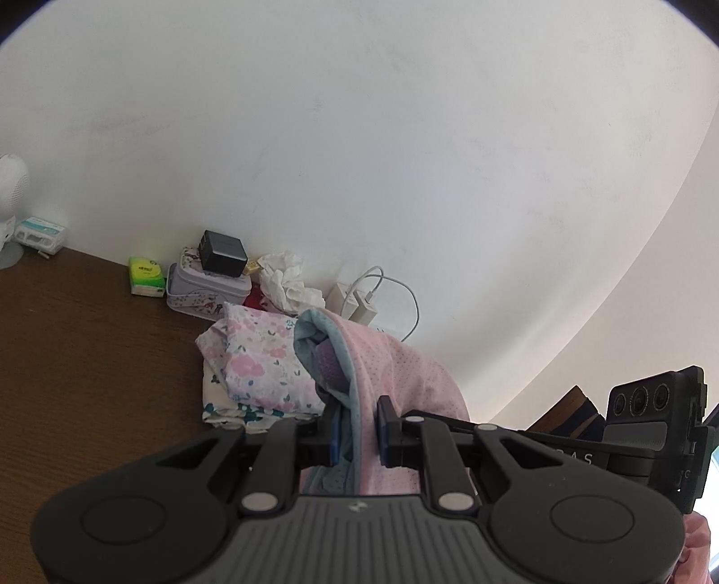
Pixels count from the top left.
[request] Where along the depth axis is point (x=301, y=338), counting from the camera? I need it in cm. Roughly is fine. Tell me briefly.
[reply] Close to 16 centimetres.
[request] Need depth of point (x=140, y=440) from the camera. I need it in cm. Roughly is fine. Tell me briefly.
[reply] 24 centimetres or so.
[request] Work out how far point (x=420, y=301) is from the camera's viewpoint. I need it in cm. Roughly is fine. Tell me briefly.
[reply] Close to 65 centimetres.
